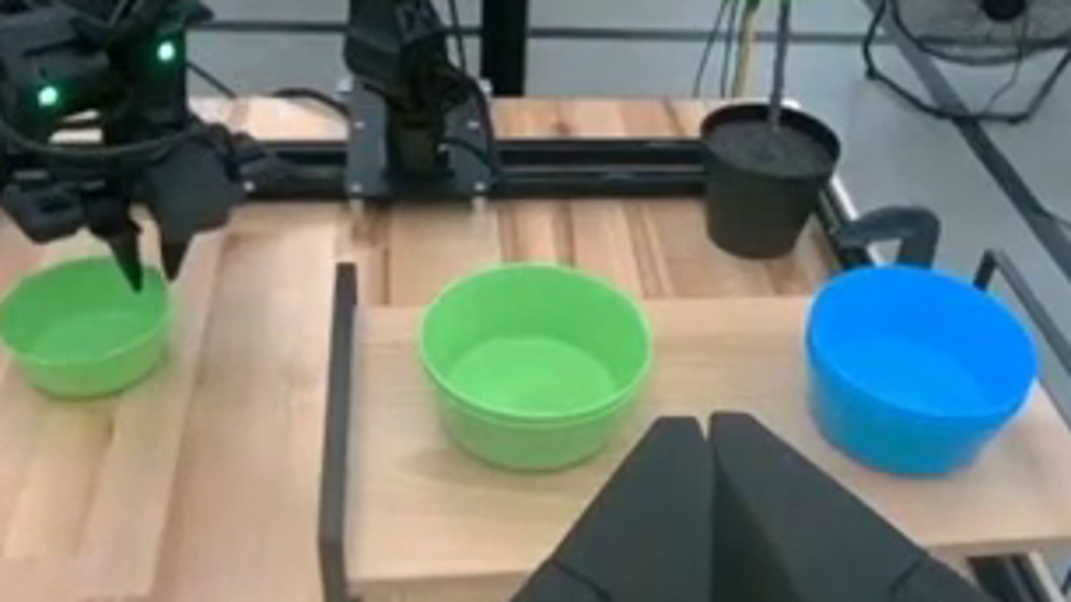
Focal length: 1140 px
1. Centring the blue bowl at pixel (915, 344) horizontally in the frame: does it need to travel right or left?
left
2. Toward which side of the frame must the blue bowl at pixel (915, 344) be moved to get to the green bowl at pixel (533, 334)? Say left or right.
left
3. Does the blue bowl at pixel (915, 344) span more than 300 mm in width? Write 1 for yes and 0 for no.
0
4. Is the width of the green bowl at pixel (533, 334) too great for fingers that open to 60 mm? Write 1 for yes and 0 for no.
1
